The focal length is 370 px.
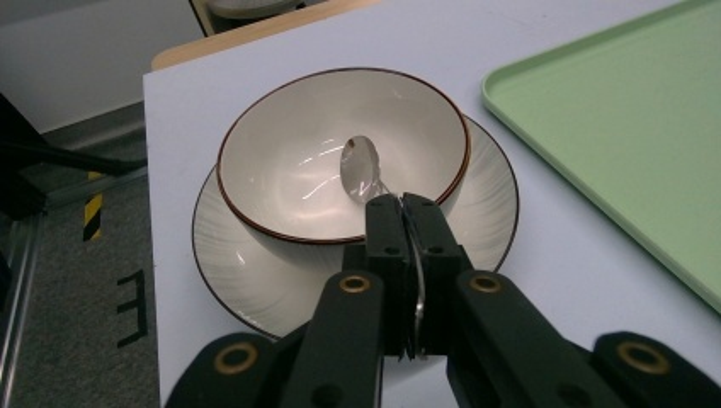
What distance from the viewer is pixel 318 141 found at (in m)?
0.211

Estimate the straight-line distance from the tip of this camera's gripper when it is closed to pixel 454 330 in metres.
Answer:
0.042

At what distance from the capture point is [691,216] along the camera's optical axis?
0.667 ft

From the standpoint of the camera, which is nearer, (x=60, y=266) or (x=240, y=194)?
(x=240, y=194)

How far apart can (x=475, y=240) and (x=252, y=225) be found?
112 mm

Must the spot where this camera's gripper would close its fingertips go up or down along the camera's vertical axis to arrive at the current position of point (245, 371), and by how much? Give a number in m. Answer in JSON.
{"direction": "down", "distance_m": 0.017}

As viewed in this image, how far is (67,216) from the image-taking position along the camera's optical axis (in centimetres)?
109.8

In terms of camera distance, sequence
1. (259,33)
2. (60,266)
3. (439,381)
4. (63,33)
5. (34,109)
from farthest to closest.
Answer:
1. (34,109)
2. (63,33)
3. (60,266)
4. (259,33)
5. (439,381)

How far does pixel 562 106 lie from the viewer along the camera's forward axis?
0.273 meters

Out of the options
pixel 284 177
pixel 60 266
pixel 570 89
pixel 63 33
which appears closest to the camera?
pixel 284 177

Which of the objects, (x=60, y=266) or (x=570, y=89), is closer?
(x=570, y=89)

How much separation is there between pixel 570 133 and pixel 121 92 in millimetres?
1426

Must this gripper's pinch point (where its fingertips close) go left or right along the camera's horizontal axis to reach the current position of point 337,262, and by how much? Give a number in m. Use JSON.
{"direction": "left", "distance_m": 0.019}

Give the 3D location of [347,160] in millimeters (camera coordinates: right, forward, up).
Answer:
(-7, 201, 24)

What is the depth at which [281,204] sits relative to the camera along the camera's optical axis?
197 mm

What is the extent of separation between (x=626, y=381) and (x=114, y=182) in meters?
1.383

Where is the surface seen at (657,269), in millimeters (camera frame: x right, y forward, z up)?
(152, 188, -33)

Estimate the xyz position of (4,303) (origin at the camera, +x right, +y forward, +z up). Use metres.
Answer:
(-0.903, 0.930, -0.251)

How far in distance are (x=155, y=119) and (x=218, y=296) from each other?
0.722 feet

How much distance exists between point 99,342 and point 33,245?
44.1 cm

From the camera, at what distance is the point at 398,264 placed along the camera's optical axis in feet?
0.263

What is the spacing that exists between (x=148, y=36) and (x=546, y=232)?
54.10 inches

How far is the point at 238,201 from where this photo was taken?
16.5cm

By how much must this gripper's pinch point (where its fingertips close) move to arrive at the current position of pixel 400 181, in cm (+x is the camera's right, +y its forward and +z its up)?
(1.3, 9.6, 2.1)

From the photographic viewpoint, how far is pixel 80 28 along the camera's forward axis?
109.2 cm

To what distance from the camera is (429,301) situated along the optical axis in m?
0.080

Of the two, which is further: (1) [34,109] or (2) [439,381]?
(1) [34,109]
